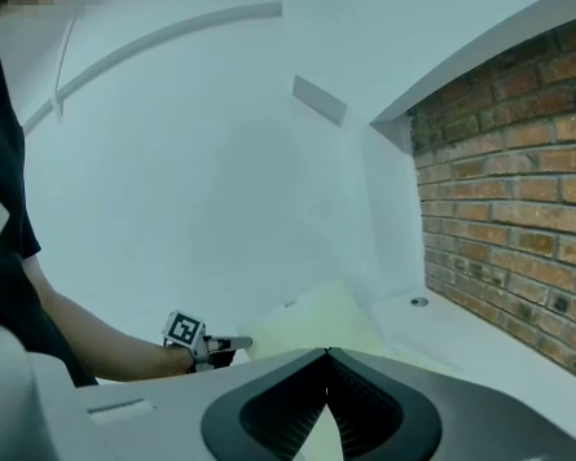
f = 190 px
**Question:** farther from camera: the spot at pixel <460, 213> than the spot at pixel <407, 279>? Write 1 for yes and 0 for no.
**Answer:** 0

**Question:** Under 30 cm from the camera, the spot at pixel <423, 104>? Write 1 for yes and 0 for no.
**Answer:** 0

**Question:** For this image, determine the depth of the spot at pixel <451, 352>. (Unit: cm)
**Answer:** 32.8 cm

**Question:** What's the distance to the spot at pixel <391, 251> from the camera position, in cm?
**Answer:** 67.2 cm

